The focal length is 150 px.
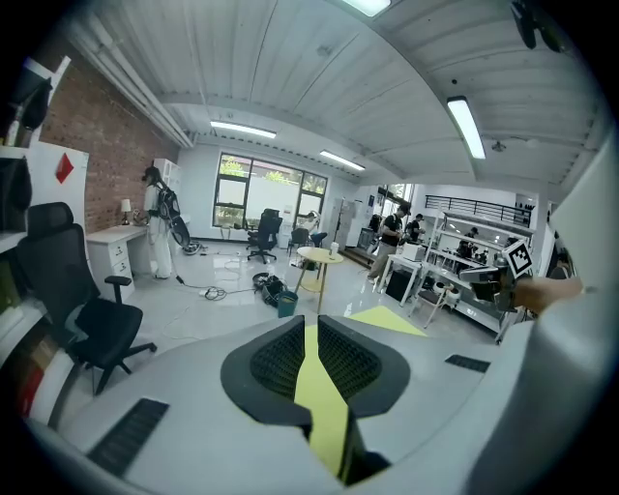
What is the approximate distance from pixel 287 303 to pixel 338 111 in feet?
12.370

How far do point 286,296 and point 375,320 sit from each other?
164.0 cm

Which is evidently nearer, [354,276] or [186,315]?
[186,315]

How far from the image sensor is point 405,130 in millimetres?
2443

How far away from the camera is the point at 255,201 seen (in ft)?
19.158

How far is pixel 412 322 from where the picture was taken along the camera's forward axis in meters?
2.495

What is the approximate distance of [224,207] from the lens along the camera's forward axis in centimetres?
535.3

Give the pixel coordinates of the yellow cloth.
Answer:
[321,400]

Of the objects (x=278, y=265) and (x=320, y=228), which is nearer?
(x=278, y=265)

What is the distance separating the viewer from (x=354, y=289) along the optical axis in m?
3.571

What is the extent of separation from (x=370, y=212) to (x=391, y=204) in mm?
1731

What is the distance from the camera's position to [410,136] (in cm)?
260.7

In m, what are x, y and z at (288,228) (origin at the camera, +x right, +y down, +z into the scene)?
(-0.988, -0.761, 6.036)

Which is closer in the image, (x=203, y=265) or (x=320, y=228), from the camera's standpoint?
(x=203, y=265)

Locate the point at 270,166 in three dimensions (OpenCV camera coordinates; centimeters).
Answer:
(-178.7, -339.4, 570.4)

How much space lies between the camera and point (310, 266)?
4.220 meters

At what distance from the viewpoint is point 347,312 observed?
102.69 inches

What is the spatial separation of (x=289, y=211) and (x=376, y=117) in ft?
14.269
